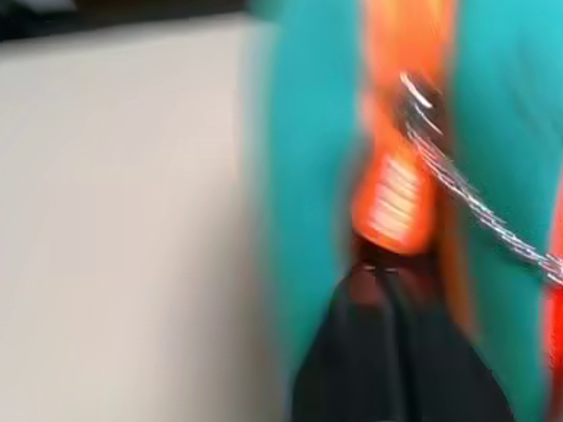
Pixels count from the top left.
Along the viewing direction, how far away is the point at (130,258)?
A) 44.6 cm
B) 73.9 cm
A
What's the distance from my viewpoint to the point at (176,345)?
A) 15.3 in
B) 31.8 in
A
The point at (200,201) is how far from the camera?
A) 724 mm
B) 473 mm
B
